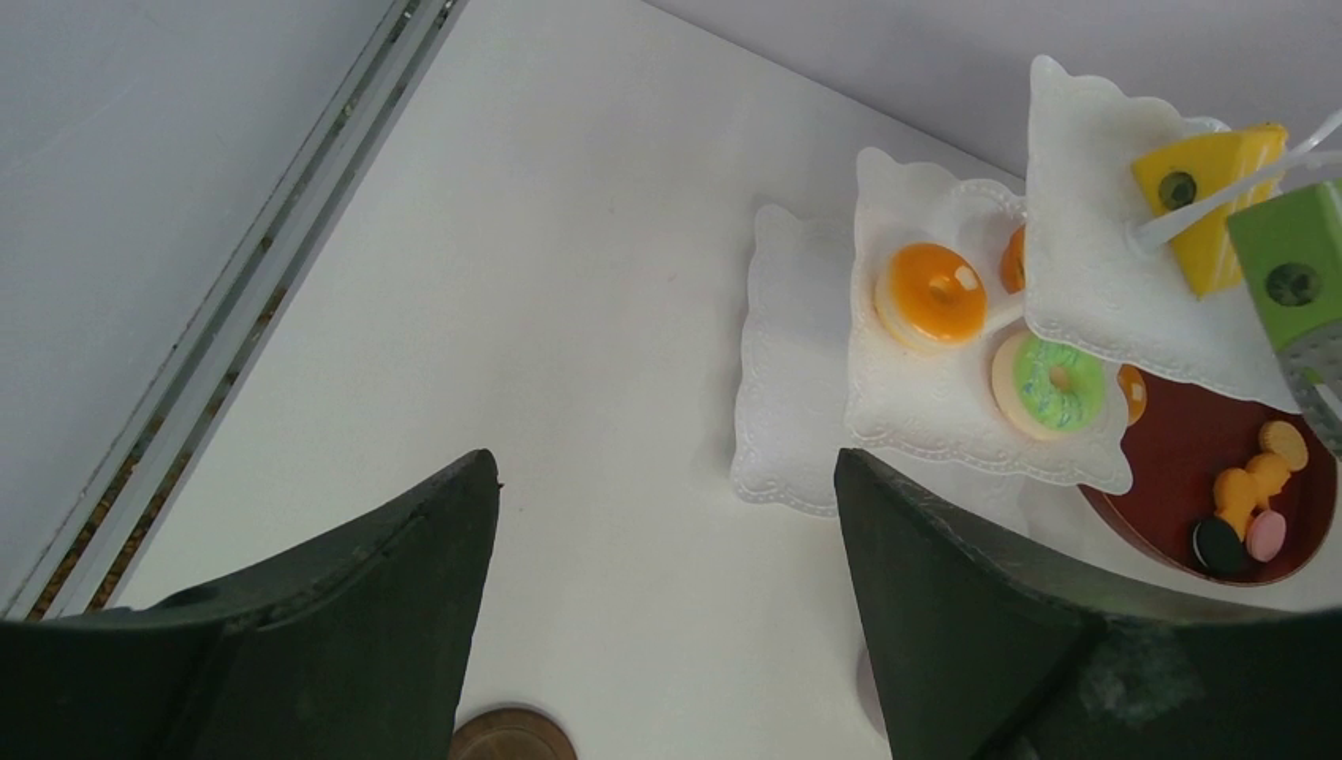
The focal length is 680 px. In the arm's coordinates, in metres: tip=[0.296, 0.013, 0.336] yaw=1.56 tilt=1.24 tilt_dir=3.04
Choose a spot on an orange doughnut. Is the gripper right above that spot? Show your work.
Orange doughnut: pixel (929, 288)
Where the gripper would land: (549, 572)
Error right in the image ≈ 0.196 m
Error up in the image ≈ 0.150 m
Image right, in the arm's axes = (cos(yaw), sin(yaw)) = (cos(1.56), sin(1.56)) = (0.011, 1.000)
Image up, in the arm's axes = (-sin(yaw), cos(yaw)) = (-1.000, 0.011)
Move = error right × image right + error up × image up = 0.196 × (0.011, 1.000) + 0.150 × (-1.000, 0.011) = (-0.148, 0.198) m
Goal = tip + move = (0.296, 0.013) + (-0.148, 0.198) = (0.148, 0.211) m
Distance to move = √((-0.148)² + 0.198²) = 0.247 m
Lined up (within 0.02 m)? 0.247 ≥ 0.02, so no
